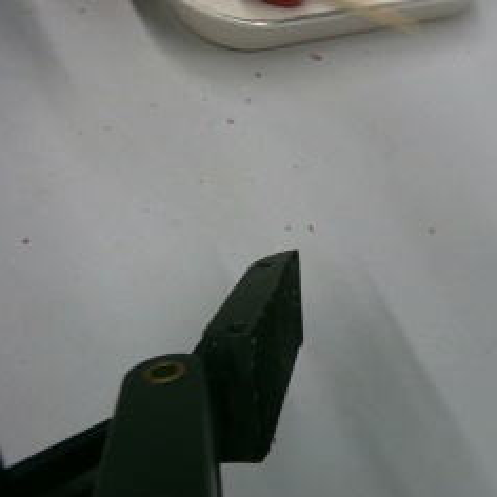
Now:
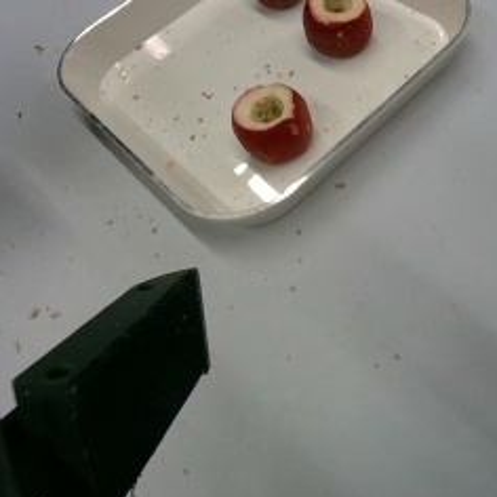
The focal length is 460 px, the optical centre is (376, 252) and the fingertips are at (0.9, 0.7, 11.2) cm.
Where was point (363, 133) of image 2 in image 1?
[353, 19]
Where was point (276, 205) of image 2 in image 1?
[252, 28]
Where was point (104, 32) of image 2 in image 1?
out of view
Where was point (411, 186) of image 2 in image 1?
[382, 93]
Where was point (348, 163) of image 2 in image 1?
[332, 41]
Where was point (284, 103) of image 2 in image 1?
out of view
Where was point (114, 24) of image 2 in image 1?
out of view
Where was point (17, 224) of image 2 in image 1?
out of view
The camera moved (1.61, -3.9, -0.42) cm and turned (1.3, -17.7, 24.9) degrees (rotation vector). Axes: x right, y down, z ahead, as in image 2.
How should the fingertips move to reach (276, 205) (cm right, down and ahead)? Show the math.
Match in image 1: (252, 28)
Lens distortion: small
With the camera's turn undone = (252, 28) rotated by (-1.3, 17.7, -24.9) degrees = (319, 92)
Disparity in y = 92 - 205 = -113 px
Pixels from centre = 92 - 252 = -160 px
Depth = (focal length * move down - pixels from centre * move ahead) / disparity = (460 * (-3.9) - (-160) * (-0.42)) / (-113) = (-1794 - 67.2) / (-113) = -1861.2 / (-113) = 16.5 cm
Right of the camera = (x - centre x) * depth / focal length = (276 - 376) * 16.5 / 460 = -3.6 cm
Down from the camera = (y - centre y) * depth / focal length = (205 - 252) * 16.5 / 460 = -1.7 cm
Offset = (right, down, depth) - fingertips = (-3.6, -1.7, 16.5) - (0.9, 0.7, 11.2) = (-4.5, -2.4, 5.3) cm
Would closing now pinch that exact spot? no
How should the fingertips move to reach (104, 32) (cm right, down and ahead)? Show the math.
Match in image 1: out of view, so can't triangulate
Depth ≈ 22.1 cm
Right of the camera ≈ -13.2 cm
Down from the camera ≈ -10.7 cm
Offset = (right, down, depth) - fingertips = (-13.2, -10.7, 22.1) - (0.9, 0.7, 11.2) = (-14.1, -11.4, 10.9) cm
Would closing now pinch that exact spot? no
